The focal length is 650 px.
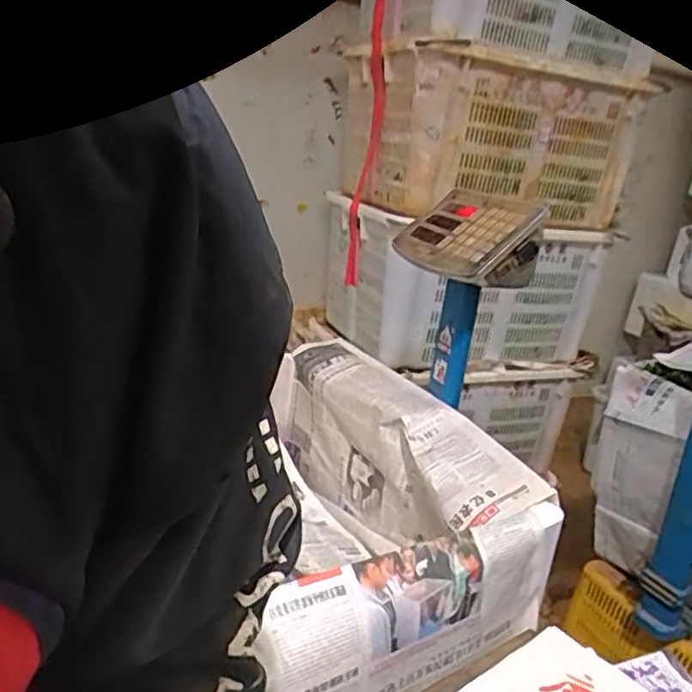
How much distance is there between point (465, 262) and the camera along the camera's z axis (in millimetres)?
880

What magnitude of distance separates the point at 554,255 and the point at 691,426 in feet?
2.036

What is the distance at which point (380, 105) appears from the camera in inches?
58.21

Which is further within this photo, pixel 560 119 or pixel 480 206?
pixel 560 119

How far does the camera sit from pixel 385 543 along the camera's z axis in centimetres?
102.9

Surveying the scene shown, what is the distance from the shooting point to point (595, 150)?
160.6 cm

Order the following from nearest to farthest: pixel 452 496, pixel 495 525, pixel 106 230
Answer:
pixel 106 230
pixel 495 525
pixel 452 496

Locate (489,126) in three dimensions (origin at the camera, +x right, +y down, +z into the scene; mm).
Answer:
(320, -488, 1452)

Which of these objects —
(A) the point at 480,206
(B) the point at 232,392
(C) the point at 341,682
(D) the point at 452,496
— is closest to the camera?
(B) the point at 232,392

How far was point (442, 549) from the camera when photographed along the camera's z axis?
68.1cm

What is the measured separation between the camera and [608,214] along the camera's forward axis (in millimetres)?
1670

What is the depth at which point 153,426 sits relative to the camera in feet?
0.651

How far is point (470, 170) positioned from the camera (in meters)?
1.459

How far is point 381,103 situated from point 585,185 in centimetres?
54.6

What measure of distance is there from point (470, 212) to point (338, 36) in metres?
1.563

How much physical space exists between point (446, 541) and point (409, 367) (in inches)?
33.52

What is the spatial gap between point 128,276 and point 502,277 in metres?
0.742

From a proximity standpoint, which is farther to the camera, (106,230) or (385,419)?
(385,419)

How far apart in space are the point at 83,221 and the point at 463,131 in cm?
133.6

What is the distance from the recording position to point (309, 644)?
56.5 cm

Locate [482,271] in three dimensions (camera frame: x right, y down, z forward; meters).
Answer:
(0.182, -0.099, 0.867)

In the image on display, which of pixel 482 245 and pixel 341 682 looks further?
pixel 482 245

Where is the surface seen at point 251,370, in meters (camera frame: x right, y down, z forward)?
(-0.032, 0.008, 0.220)
